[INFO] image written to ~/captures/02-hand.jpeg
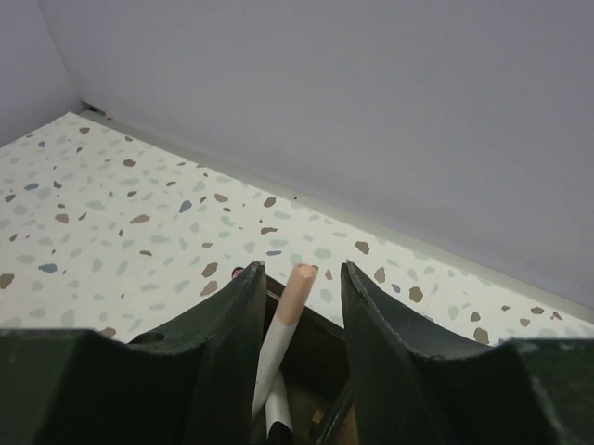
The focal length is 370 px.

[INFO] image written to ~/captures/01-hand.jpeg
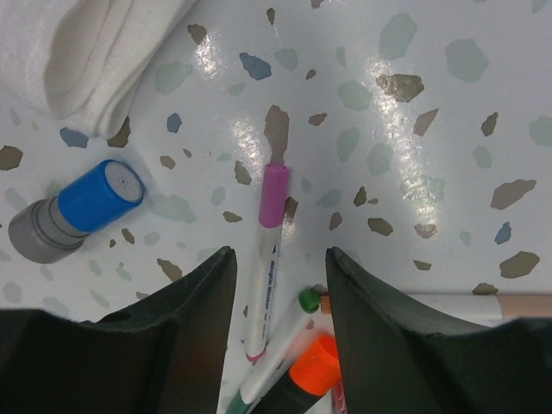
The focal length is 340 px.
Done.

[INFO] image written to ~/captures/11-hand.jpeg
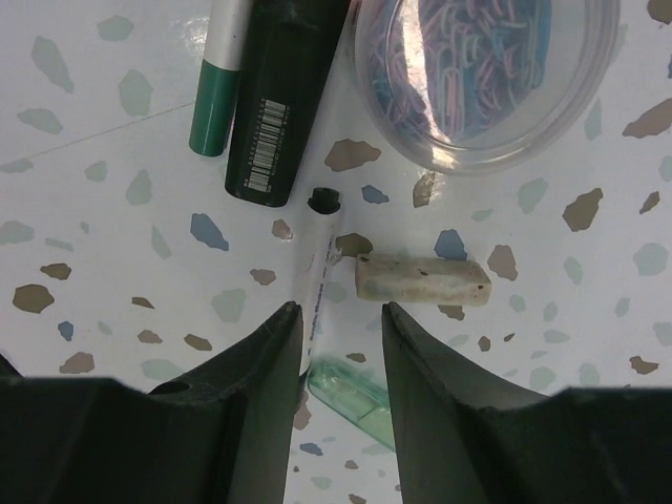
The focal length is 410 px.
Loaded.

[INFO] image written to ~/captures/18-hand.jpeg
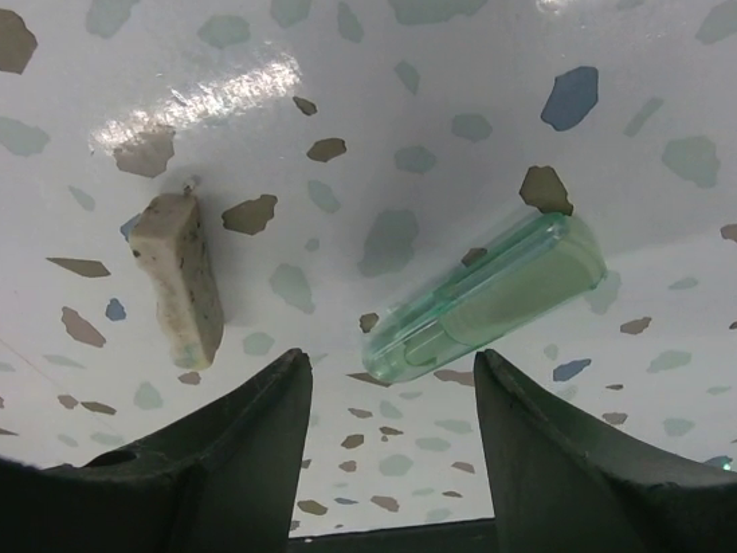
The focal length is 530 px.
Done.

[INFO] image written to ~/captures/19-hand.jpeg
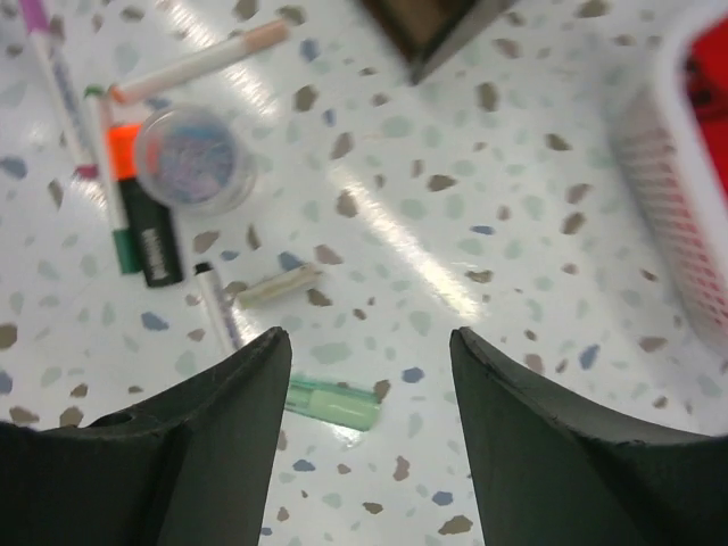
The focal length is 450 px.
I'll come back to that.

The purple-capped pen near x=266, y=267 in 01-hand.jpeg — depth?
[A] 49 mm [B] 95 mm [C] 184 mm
[C]
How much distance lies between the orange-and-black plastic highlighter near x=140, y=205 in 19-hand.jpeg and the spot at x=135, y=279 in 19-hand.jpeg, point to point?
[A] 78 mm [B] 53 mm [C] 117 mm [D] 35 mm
[B]
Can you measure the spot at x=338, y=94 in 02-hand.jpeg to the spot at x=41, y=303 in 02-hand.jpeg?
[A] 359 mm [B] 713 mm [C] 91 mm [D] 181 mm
[A]
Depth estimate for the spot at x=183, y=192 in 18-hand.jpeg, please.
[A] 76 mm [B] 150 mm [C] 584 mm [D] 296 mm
[B]
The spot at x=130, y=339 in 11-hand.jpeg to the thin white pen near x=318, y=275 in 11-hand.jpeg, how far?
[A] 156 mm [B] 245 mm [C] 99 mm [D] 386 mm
[C]
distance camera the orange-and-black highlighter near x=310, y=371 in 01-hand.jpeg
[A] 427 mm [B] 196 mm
[B]
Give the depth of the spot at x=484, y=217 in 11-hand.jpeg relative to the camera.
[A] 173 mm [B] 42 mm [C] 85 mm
[A]
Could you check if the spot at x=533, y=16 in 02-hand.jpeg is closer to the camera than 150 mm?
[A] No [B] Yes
[A]
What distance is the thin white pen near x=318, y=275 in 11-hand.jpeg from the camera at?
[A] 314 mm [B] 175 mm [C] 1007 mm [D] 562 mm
[B]
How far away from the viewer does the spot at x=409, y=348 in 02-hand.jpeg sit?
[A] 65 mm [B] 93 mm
[A]
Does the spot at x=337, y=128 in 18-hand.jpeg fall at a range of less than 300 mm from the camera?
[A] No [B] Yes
[B]
